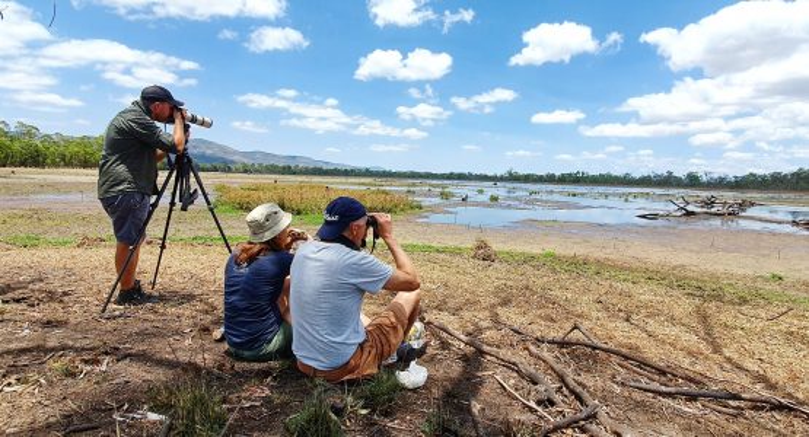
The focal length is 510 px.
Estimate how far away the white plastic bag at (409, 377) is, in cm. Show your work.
Opposite edges: (399, 384), (426, 368)
True size ≈ 21.5 cm
Size in pixels = √((426 - 399)² + (384 - 368)²) = 31 px
Distance from the camera = focal length × true size / size in pixels = 510 × 21.5 / 31 = 353.7 cm
